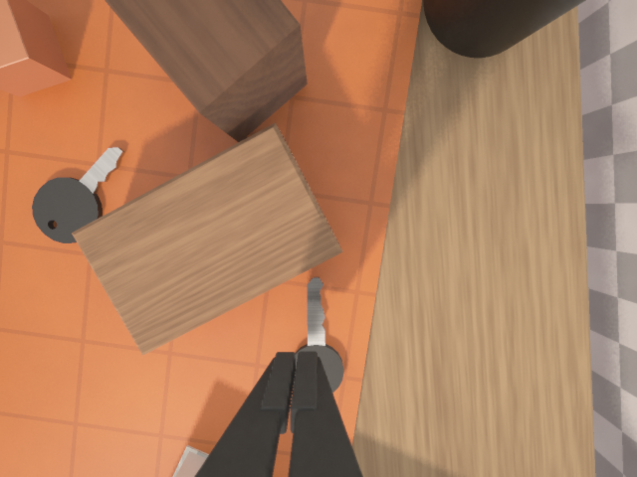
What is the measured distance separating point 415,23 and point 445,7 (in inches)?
0.90

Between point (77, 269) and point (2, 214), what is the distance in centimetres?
3.9

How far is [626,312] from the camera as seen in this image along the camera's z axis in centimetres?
41.7

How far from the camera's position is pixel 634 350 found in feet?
1.349

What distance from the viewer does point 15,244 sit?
163mm

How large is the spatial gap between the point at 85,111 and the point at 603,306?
546 millimetres

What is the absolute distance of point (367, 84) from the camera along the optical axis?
156mm

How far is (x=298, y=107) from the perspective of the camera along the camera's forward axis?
0.514 ft

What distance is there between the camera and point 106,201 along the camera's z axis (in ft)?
0.528

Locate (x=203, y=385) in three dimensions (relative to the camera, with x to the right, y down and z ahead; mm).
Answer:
(-51, 65, 168)

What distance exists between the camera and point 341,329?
165 mm

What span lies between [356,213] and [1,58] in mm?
142

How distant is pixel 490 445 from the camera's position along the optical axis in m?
0.172

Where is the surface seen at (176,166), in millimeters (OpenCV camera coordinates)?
(-60, -31, 159)
